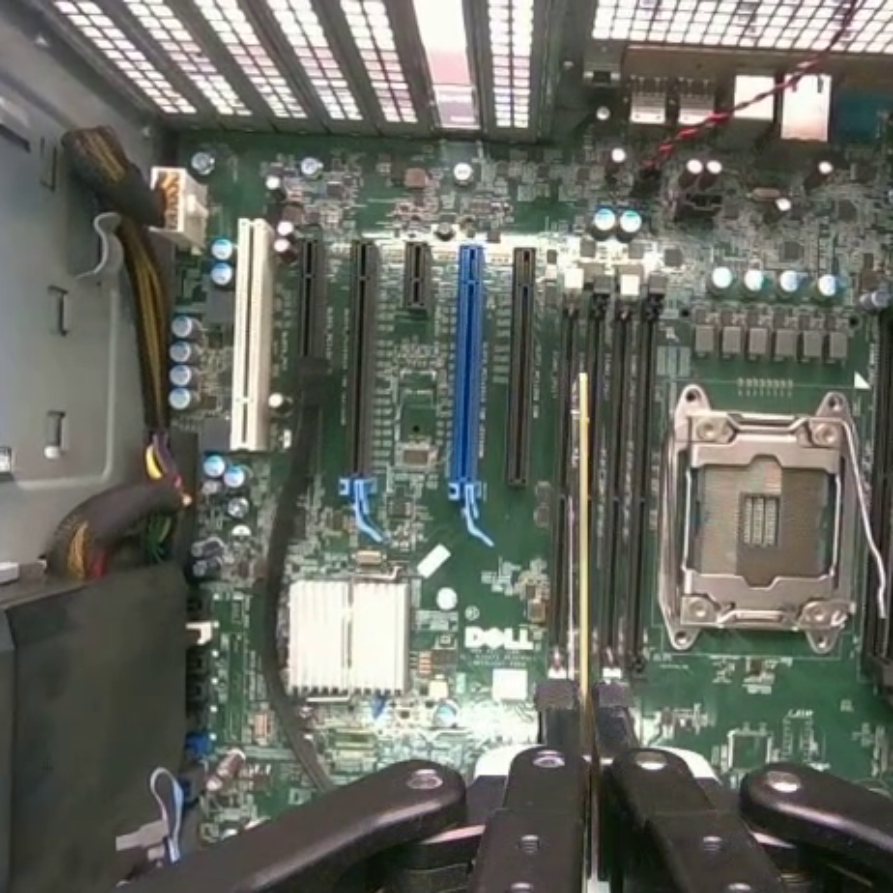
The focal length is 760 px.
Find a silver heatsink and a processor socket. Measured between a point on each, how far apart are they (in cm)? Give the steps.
Silver heatsink: at (348, 636), depth ≈ 29.2 cm
Processor socket: at (760, 513), depth ≈ 29.6 cm
Difference across the image ≈ 16.6 cm
Depth difference = 29.6 − 29.2 = 0.4 cm
Total distance = √(difference across the image² + depth difference²) = √(16.6² + 0.4²) = 16.6 cm
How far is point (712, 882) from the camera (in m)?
0.077
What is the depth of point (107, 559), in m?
0.234
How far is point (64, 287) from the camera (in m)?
0.237
